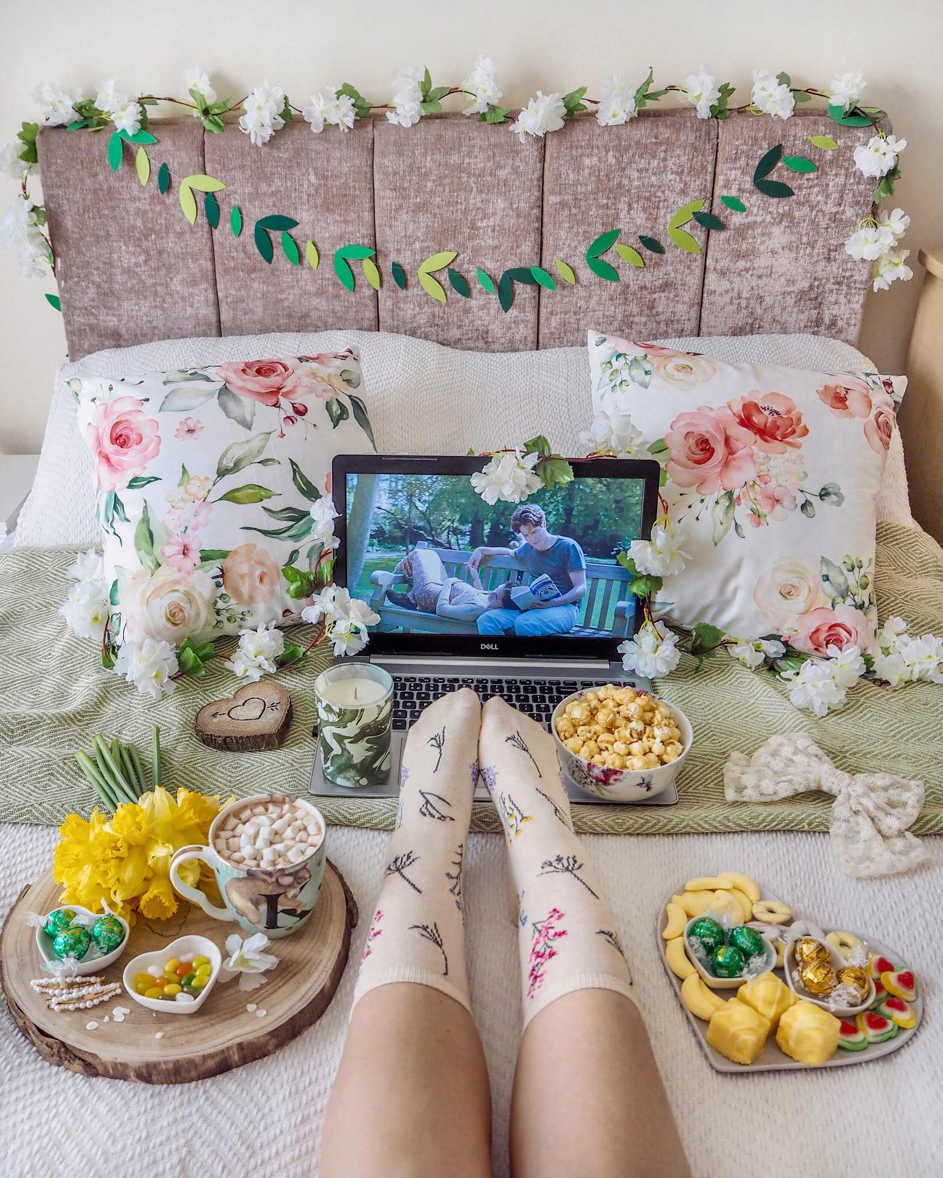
Operator: Would you mind estimating how wide the laptop at column 491, row 582 is? Tell me briefly.
Robot: Around 0.40 m, I'd say.
Operator: Would you mind estimating how wide the floral embroidered sock at column 547, row 867 is? Tell me briefly.
Robot: Around 0.07 m, I'd say.
Operator: Would you mind estimating how wide the pink rose print pillow at column 762, row 486 is? Tell me briefly.
Robot: Around 0.40 m, I'd say.
Operator: What is the distance between the camera and the floral embroidered sock at column 547, row 867? Answer in a sentence.
Robot: It's about 1.21 m away.
